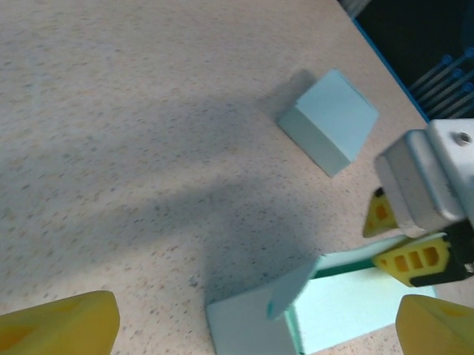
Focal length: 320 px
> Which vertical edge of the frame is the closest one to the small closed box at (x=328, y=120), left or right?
Right
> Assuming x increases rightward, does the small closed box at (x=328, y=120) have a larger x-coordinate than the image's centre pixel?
Yes
